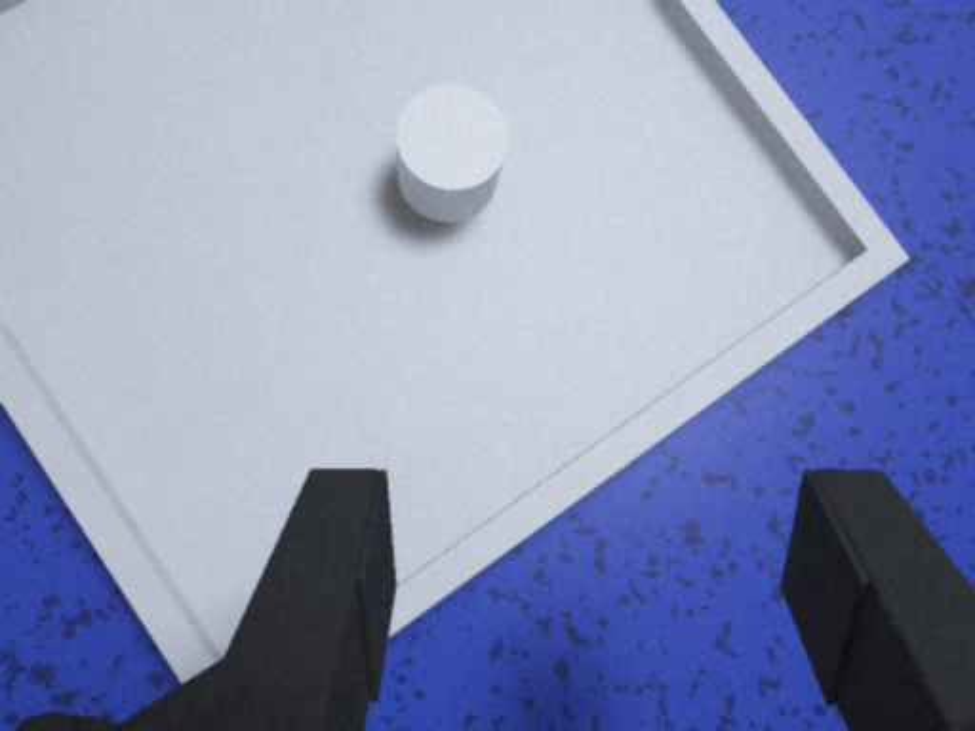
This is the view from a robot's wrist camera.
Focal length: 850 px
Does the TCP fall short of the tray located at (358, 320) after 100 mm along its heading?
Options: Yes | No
No
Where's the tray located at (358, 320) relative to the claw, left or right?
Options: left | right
left
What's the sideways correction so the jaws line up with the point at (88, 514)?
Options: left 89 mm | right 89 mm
left 89 mm
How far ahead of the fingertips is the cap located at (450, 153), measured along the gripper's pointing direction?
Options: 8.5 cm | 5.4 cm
8.5 cm
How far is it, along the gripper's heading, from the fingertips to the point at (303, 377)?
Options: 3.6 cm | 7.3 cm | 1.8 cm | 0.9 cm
7.3 cm
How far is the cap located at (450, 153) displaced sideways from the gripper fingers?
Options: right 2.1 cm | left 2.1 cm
left 2.1 cm
